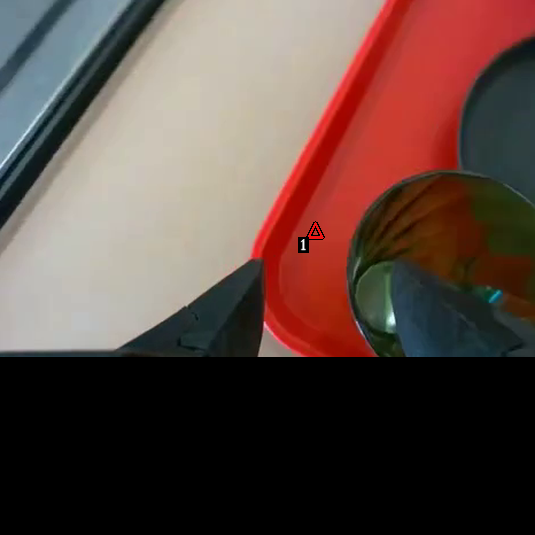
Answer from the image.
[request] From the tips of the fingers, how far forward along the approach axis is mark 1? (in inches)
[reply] 7.1 in ahead.
